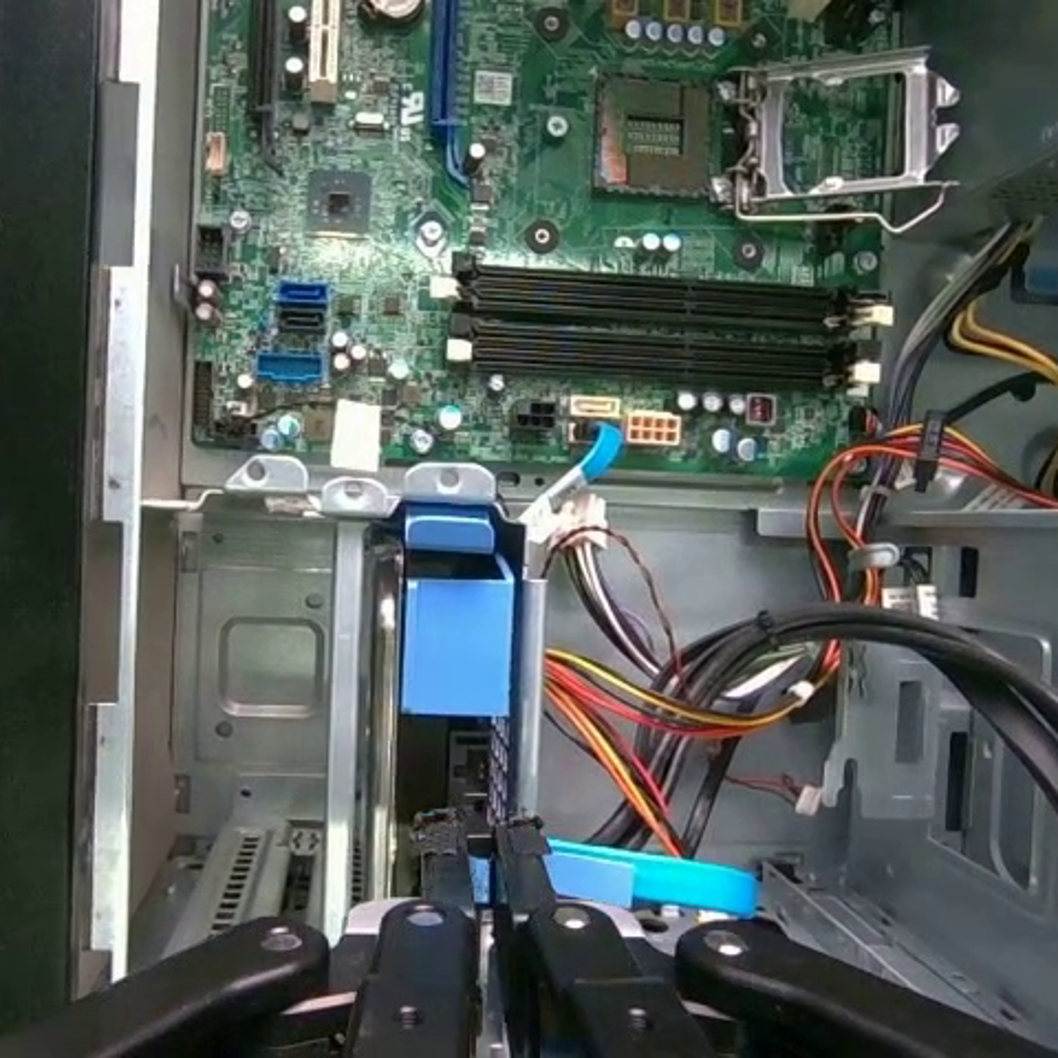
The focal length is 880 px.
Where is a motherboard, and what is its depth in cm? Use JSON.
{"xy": [468, 230], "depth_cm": 30.9}
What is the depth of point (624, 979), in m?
0.093
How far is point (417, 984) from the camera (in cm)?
9.5
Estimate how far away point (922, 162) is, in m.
0.292
